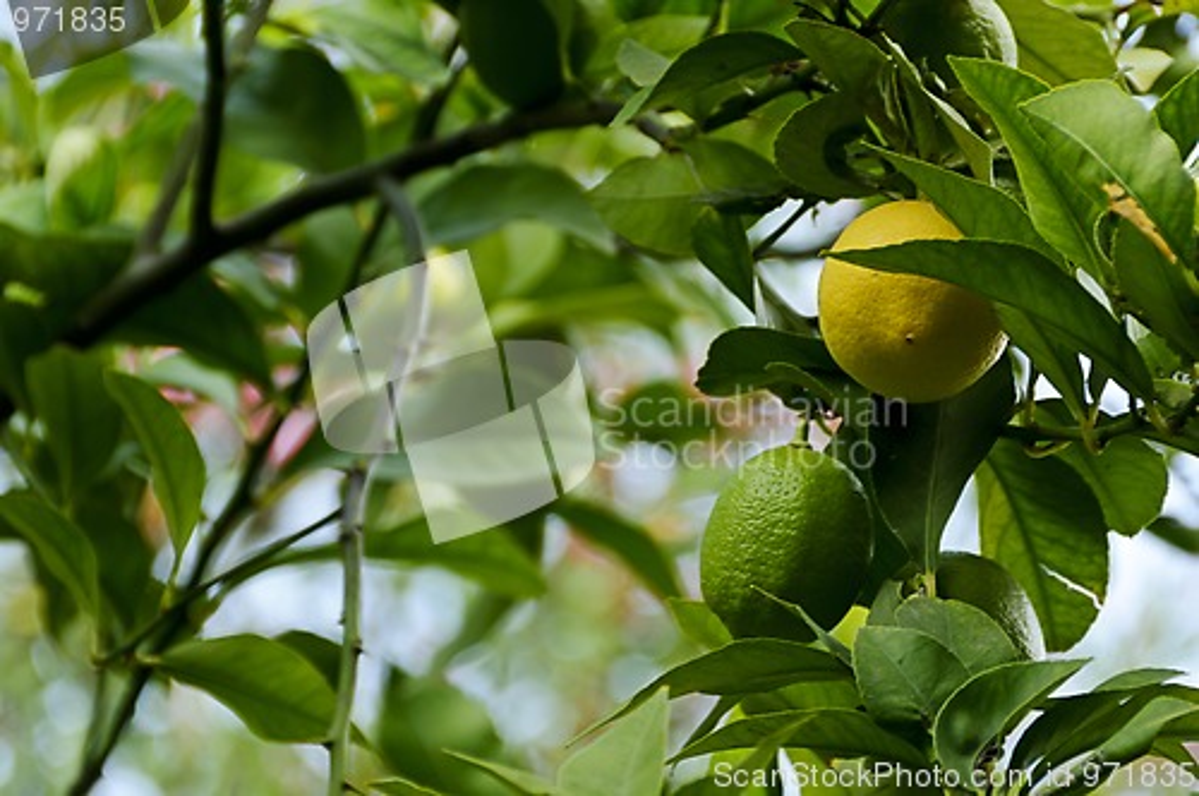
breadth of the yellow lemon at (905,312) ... 6.4 cm
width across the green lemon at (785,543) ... 5.6 cm
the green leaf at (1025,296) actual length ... 10.4 cm
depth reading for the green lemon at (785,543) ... 86.1 cm
